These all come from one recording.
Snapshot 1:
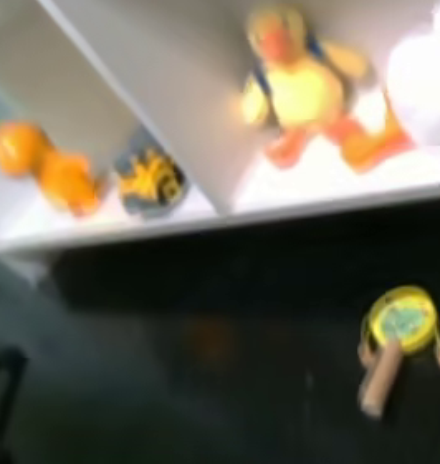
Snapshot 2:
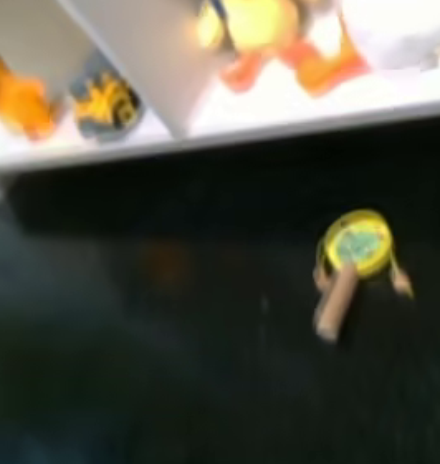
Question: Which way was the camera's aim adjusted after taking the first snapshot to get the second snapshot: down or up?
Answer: Down

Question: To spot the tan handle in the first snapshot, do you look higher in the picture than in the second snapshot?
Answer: No

